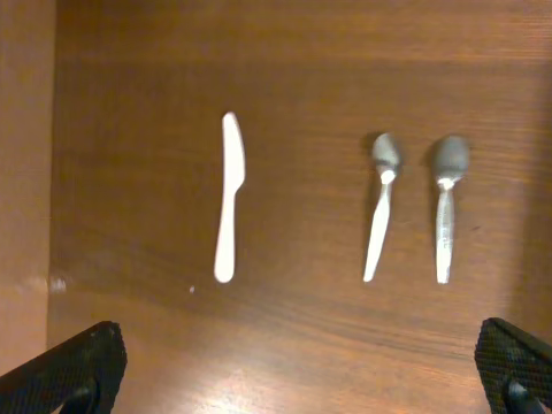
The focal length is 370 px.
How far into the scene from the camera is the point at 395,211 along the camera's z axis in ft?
1.114

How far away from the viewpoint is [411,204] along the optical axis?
13.16 inches

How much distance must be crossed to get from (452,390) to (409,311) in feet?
0.267

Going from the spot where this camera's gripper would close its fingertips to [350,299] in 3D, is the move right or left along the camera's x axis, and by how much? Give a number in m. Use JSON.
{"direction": "right", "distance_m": 0.066}

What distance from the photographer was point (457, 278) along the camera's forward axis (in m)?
0.324

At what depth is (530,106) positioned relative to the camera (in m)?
0.296

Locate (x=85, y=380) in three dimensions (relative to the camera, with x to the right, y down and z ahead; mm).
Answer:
(-41, 37, 82)

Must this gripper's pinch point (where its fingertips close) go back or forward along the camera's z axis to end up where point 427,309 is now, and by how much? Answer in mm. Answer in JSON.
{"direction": "forward", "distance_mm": 240}

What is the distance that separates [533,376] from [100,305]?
0.488 metres

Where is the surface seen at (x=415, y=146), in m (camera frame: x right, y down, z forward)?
(0.127, -0.055, 0.330)

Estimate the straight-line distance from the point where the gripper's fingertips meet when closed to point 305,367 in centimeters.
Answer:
31.4

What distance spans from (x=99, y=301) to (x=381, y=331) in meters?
0.338

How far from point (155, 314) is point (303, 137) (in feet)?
0.869

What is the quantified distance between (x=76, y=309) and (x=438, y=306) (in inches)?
16.89

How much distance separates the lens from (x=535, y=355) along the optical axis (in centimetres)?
6.9

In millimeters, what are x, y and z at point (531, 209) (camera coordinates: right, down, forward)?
(217, 2, 300)

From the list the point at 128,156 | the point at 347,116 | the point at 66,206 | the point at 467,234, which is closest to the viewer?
the point at 467,234

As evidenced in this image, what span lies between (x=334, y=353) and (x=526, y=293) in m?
0.184

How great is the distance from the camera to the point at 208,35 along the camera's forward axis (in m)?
0.401

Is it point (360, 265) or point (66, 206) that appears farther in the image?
point (66, 206)

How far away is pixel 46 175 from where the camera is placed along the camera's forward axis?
1.590 ft

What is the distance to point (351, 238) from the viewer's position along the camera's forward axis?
35.6 cm

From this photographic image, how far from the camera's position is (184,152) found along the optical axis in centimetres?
41.7

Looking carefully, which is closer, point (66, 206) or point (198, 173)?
point (198, 173)

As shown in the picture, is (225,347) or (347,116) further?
(225,347)

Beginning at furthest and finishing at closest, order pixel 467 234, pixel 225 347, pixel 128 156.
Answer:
1. pixel 128 156
2. pixel 225 347
3. pixel 467 234

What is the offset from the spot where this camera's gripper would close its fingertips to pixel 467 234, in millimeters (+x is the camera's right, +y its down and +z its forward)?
(164, -10, 224)
